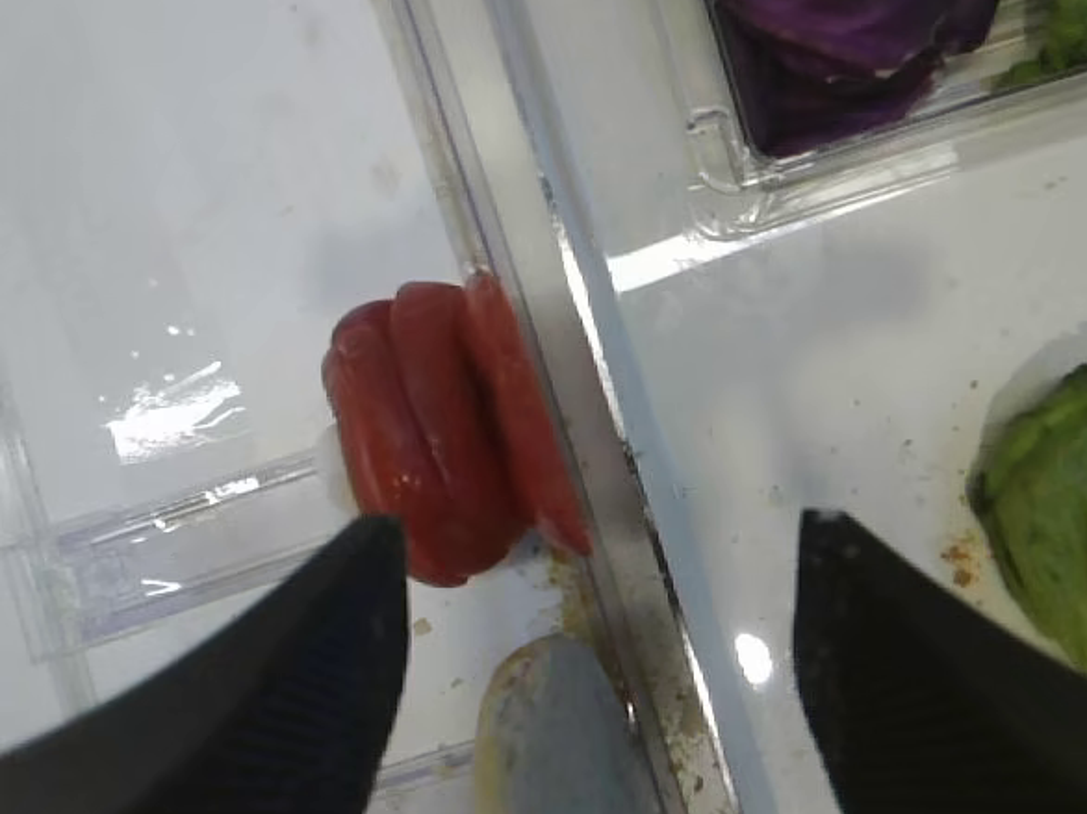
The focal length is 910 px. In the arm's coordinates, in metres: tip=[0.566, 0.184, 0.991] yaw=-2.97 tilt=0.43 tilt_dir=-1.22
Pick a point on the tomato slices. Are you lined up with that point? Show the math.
Tomato slices: at (455, 438)
Spot straight below the gripper: (636, 481)
Offset right in the image ≈ -0.045 m
Offset up in the image ≈ 0.015 m
Image right, in the arm's axes = (cos(yaw), sin(yaw)) = (cos(-2.97), sin(-2.97)) = (-0.985, -0.171)
Image up, in the arm's axes = (-sin(yaw), cos(yaw)) = (0.171, -0.985)
Move = offset right × image right + offset up × image up = -0.045 × (-0.985, -0.171) + 0.015 × (0.171, -0.985) = (0.047, -0.007) m
Target = tip + move = (0.566, 0.184) + (0.047, -0.007) = (0.613, 0.177) m
Distance to move = √(0.047² + (-0.007)²) = 0.048 m
Lined up (within 0.02 m)? 0.048 ≥ 0.02, so no
